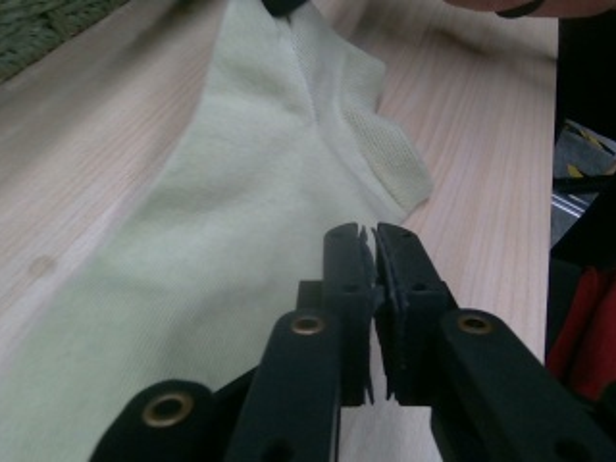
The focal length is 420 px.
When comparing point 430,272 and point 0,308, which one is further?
point 0,308

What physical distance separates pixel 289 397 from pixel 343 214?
0.085m

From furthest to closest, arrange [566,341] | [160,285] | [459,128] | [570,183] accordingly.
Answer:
[570,183], [566,341], [459,128], [160,285]

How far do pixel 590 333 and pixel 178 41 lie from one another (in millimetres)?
243

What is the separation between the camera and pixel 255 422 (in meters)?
0.050

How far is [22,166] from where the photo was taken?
12.4 cm

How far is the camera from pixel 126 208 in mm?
126

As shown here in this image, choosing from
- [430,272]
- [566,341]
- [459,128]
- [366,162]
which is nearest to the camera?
[430,272]

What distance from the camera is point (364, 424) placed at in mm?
113

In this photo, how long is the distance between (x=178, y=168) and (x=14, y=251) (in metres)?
0.047

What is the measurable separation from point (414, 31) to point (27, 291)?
21.3 cm

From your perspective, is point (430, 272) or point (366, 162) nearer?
point (430, 272)

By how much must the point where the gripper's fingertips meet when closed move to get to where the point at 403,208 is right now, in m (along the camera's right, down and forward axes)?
(0.021, -0.016, 0.044)

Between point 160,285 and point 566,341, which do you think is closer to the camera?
point 160,285

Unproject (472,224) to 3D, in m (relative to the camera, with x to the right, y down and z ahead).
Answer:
(0.066, -0.003, 0.163)

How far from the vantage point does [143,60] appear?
0.158 m

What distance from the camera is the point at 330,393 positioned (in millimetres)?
54

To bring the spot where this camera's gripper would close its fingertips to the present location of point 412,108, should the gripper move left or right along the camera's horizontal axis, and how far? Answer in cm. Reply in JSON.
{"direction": "right", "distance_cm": 3.3}

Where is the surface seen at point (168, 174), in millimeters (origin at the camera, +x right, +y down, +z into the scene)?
(-41, -17, 124)

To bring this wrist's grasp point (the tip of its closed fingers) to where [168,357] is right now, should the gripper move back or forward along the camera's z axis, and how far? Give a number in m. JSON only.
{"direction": "back", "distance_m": 0.020}

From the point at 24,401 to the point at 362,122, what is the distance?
0.140 metres

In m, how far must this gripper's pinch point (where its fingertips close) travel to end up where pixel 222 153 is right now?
0.056

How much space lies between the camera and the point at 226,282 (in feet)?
0.346

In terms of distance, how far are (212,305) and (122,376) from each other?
0.024 m

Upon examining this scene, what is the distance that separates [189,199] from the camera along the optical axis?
11.8 centimetres

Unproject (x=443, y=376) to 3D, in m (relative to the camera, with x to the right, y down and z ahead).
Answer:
(0.023, 0.024, 0.069)

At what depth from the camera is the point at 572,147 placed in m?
1.362
